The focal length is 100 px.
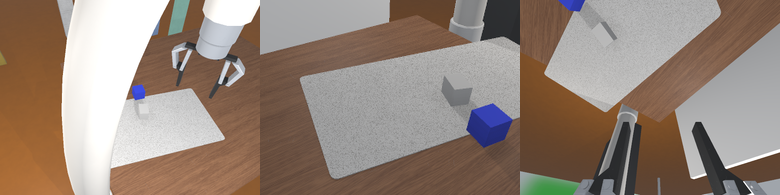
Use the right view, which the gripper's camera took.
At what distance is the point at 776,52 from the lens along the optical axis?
1.267 feet

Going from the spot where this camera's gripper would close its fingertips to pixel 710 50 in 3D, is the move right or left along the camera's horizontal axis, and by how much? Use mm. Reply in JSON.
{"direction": "right", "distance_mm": 167}

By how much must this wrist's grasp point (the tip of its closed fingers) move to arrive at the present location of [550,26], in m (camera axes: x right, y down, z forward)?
(-0.286, -0.227, 0.168)

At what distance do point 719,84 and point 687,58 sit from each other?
1.013 feet

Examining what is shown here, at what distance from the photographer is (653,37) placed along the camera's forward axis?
0.295 meters

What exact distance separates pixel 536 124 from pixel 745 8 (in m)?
2.346

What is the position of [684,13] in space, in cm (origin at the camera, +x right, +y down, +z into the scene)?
(8.7, -21.0, 26.1)

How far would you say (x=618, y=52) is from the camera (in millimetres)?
321

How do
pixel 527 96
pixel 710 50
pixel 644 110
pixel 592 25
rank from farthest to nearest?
pixel 527 96 → pixel 644 110 → pixel 710 50 → pixel 592 25

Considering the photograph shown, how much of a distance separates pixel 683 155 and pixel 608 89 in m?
2.110

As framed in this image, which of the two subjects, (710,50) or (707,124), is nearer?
(710,50)

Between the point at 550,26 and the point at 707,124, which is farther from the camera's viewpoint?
the point at 707,124

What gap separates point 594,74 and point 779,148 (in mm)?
578

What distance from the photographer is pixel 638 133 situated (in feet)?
4.448

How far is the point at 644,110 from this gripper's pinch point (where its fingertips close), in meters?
0.353

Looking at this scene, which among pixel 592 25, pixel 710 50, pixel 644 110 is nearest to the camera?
pixel 592 25

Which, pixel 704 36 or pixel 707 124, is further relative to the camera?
pixel 707 124

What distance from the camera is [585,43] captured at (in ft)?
1.012

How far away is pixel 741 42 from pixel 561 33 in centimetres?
51.1

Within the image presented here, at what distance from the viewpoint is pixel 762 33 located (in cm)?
28.3

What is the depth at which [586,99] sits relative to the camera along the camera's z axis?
438 mm

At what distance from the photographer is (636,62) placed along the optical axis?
338 millimetres

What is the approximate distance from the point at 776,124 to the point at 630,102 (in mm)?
464

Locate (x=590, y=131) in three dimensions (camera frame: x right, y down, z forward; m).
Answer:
(-0.911, 0.526, 1.605)

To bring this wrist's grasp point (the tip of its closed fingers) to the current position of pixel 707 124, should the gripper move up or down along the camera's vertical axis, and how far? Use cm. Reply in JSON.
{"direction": "down", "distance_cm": 8.7}

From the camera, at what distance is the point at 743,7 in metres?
0.252

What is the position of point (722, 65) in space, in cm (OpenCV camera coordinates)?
(23.4, -10.2, 33.9)
